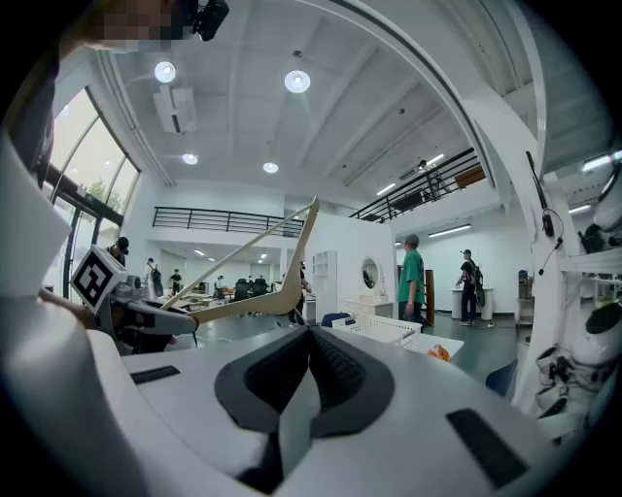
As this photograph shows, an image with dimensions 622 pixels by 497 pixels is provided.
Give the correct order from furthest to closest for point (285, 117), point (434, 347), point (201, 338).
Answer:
point (285, 117) → point (201, 338) → point (434, 347)

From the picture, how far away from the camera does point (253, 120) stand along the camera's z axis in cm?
354.8

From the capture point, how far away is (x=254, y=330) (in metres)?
2.96

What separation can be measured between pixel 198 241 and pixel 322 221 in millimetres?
4250

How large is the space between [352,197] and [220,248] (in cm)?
650.4

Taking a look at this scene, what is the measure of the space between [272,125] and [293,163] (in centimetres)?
192.5

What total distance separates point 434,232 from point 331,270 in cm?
323.8

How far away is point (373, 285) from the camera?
8.488 feet

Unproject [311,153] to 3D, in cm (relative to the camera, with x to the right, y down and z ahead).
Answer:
(0.9, -382.7, 520.8)

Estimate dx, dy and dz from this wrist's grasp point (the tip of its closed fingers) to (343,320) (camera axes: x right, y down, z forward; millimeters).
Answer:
(176, 319, 609)

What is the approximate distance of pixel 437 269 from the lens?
3.45 metres

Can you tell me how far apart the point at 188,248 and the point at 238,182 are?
11.091ft

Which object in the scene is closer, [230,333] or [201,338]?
[201,338]

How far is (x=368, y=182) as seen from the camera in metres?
6.78

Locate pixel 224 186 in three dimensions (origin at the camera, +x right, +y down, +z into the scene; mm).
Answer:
(-3428, -2489, 5007)

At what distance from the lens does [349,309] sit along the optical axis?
8.157 ft

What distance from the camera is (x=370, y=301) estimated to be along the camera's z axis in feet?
7.79

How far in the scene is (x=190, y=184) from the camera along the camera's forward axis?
14.589 feet

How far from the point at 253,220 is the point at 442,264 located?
641.1 centimetres

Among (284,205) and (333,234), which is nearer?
(333,234)

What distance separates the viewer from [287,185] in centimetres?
590.6

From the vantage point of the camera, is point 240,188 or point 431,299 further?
point 240,188

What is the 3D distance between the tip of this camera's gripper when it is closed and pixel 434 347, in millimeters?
1047

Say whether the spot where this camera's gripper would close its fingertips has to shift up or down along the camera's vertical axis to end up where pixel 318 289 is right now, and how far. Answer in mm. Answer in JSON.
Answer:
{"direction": "down", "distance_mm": 1048}

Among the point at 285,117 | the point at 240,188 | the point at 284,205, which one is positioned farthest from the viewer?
the point at 284,205

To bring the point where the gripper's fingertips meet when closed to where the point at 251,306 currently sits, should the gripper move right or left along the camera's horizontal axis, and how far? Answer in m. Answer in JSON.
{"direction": "left", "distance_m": 0.092}

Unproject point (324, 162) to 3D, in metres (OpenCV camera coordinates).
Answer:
(0.545, -3.717, 5.663)
